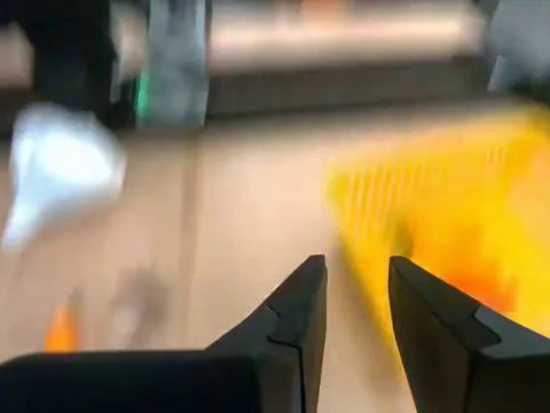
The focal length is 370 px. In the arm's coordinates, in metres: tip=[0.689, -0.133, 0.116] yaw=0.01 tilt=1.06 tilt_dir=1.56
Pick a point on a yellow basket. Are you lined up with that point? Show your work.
Yellow basket: pixel (492, 201)
Where the gripper would land if lowered straight down: (333, 378)
Offset right in the image ≈ 0.116 m
Offset up in the image ≈ 0.120 m
Image right, in the arm's axes = (cos(yaw), sin(yaw)) = (cos(0.01), sin(0.01)) = (1.000, 0.010)
Image up, in the arm's axes = (-sin(yaw), cos(yaw)) = (-0.010, 1.000)
Move = offset right × image right + offset up × image up = 0.116 × (1.000, 0.010) + 0.120 × (-0.010, 1.000) = (0.115, 0.121) m
Target = tip + move = (0.689, -0.133) + (0.115, 0.121) = (0.804, -0.012) m
Distance to move = √(0.115² + 0.121²) = 0.167 m
Lined up (within 0.02 m)? 0.167 ≥ 0.02, so no
